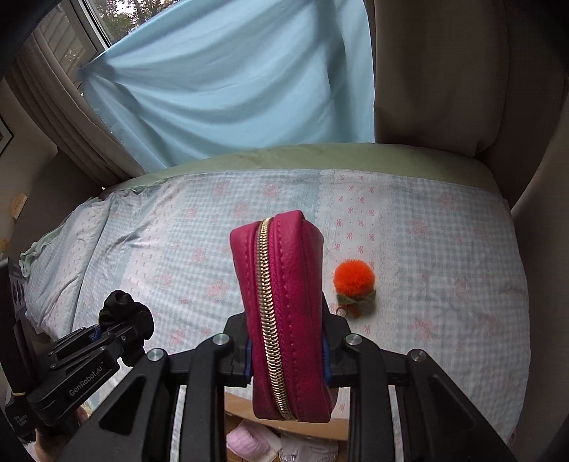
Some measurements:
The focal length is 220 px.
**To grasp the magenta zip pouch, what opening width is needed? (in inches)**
1.3 in.

